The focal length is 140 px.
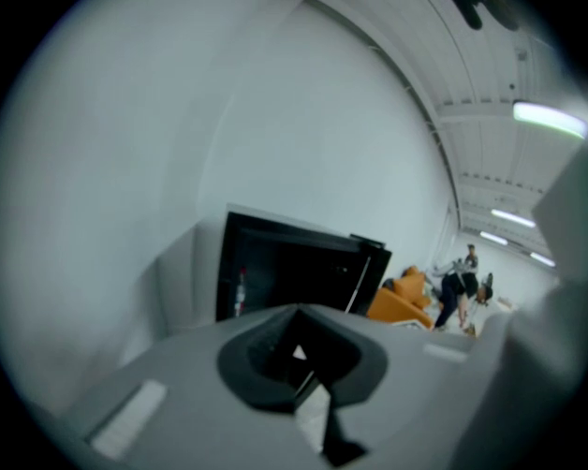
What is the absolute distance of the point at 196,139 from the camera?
405mm

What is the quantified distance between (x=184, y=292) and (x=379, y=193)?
4.300 feet

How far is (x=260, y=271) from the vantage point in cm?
57.8

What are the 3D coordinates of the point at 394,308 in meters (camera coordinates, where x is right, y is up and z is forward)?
(1.032, -0.757, 1.168)

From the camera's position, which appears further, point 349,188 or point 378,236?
point 378,236

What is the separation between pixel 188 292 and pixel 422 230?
2441 mm

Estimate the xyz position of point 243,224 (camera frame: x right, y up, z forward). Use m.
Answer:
(-0.074, 0.016, 0.203)

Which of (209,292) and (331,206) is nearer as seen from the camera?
(209,292)

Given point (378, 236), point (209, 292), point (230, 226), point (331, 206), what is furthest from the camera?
point (378, 236)

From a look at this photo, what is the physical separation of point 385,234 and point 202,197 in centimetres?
129.2

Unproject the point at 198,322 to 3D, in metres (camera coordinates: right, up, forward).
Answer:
(-0.514, -0.468, 0.599)

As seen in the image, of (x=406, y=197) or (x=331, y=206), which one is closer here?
(x=331, y=206)

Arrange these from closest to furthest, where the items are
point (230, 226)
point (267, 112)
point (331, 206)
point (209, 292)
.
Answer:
1. point (230, 226)
2. point (267, 112)
3. point (209, 292)
4. point (331, 206)

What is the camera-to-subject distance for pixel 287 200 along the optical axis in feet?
2.139

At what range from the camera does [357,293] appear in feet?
1.253

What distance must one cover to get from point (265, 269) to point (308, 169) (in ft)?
1.664

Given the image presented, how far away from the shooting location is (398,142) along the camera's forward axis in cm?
89.4

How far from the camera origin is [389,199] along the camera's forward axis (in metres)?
0.988

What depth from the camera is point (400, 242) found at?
1259 millimetres

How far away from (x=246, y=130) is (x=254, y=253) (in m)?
0.506

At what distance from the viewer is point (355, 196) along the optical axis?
2.689 feet

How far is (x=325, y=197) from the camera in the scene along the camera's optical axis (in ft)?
2.399

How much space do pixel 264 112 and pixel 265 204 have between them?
16.13 inches
